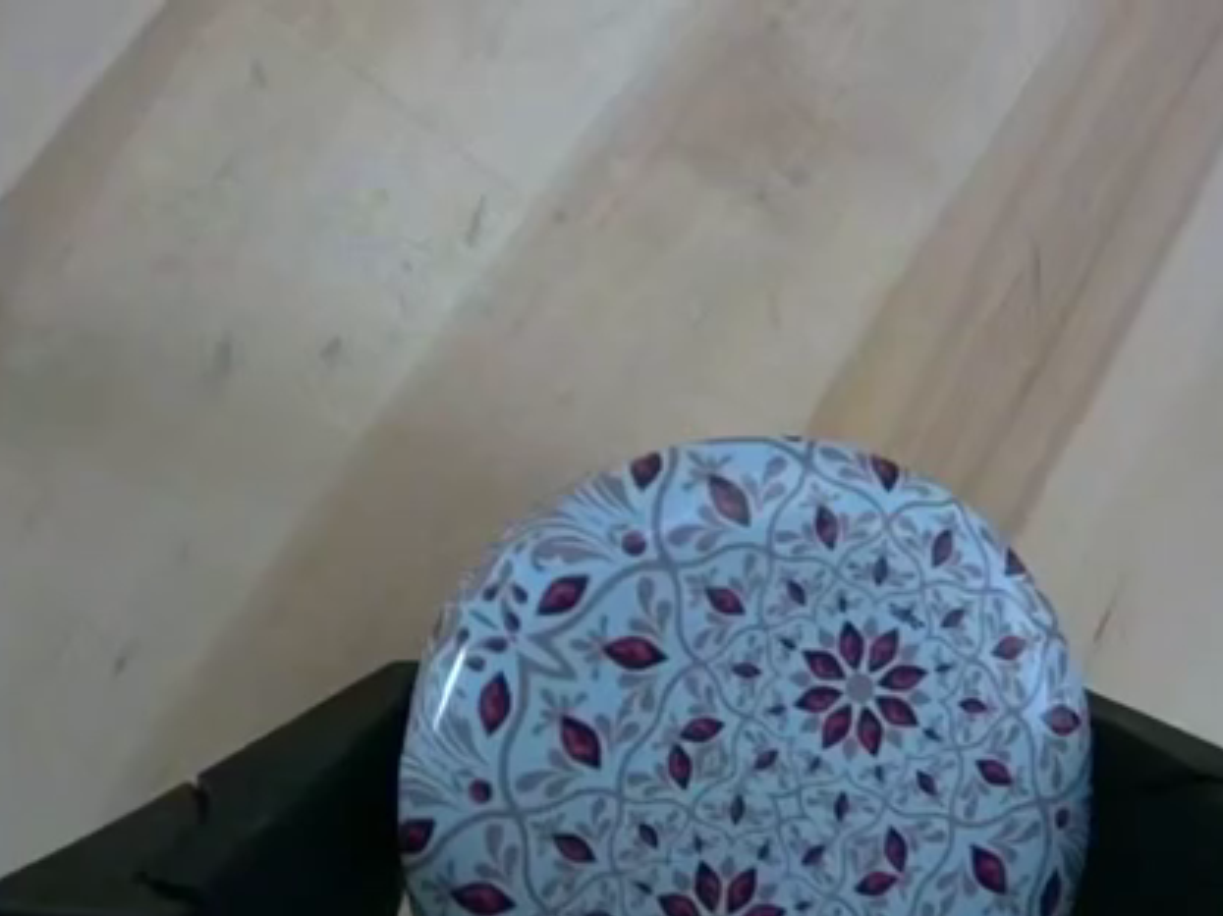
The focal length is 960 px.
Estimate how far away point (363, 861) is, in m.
0.084
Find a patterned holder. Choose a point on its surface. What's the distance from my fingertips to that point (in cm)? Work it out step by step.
Where the fingertips would meet: at (718, 707), depth ≈ 11.0 cm
Patterned holder: at (744, 767), depth ≈ 7.9 cm
Ahead = object depth − fingertip depth = 7.9 − 11.0 = -3.1 cm
Right of the fingertips ≈ -0.1 cm
Down from the fingertips ≈ 0.0 cm
Distance = √(ahead² + right² + down²) = √((-3.1)² + (-0.1)² + 0.0²) = 3.1 cm
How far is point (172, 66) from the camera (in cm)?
10.7
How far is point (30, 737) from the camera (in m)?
0.103
